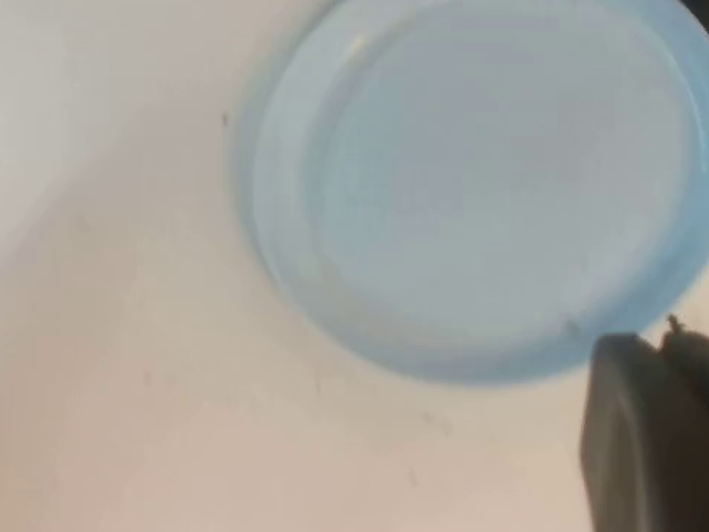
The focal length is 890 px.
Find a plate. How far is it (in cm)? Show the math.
Location: (498, 158)
Edge pixels: (335, 1), (655, 320)
Size in the image = √((655 - 335)² + (320 - 1)²) = 452 px
True size ≈ 19.7 cm
Distance = focal length · true size / size in the image = 890 · 19.7 / 452 = 38.8 cm
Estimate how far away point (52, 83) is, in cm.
46.0
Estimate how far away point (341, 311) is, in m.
0.371
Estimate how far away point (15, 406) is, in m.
0.421
